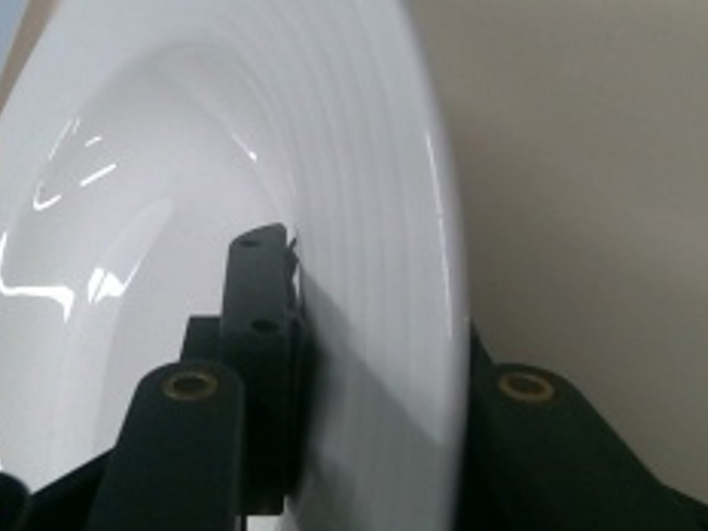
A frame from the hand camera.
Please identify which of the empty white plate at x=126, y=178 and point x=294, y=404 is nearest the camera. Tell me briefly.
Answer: The nearer one is point x=294, y=404.
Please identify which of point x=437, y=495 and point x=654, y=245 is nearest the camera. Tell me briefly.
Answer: The nearer one is point x=437, y=495.
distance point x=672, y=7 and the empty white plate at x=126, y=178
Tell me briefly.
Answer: That's roughly 12.7 cm.
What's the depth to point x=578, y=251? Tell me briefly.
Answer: I'd say 11.1 cm.
